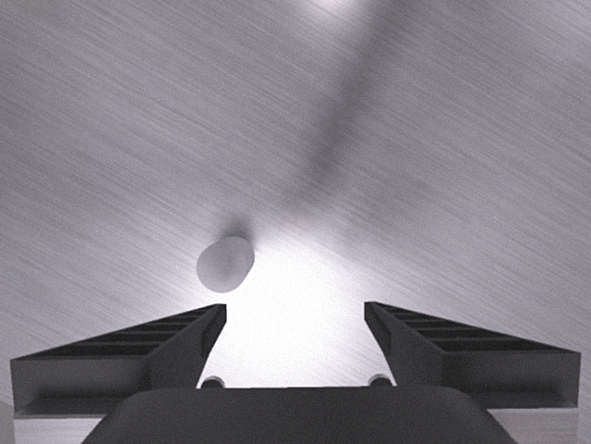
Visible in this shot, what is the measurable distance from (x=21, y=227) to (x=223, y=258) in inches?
5.29

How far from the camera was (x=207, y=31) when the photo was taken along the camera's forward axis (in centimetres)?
17.3

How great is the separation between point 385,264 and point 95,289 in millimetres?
180

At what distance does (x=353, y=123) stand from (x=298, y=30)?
0.062 metres

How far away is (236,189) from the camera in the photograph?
0.586ft

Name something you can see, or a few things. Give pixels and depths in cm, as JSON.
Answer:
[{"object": "cap", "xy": [225, 265], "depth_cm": 15.2}]

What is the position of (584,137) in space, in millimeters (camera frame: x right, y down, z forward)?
(173, -51, 176)

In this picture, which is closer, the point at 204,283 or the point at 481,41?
the point at 204,283

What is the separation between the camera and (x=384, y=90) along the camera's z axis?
0.175 metres

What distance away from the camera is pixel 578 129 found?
17.6 cm

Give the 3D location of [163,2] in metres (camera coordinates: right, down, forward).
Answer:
(-0.077, -0.128, 0.172)

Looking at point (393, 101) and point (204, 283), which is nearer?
point (204, 283)

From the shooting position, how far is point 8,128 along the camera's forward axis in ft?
0.578

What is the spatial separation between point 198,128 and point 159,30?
2.37 inches

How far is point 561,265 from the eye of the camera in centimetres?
18.2

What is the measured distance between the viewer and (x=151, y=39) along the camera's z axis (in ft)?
0.567

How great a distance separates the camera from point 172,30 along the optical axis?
0.173 m
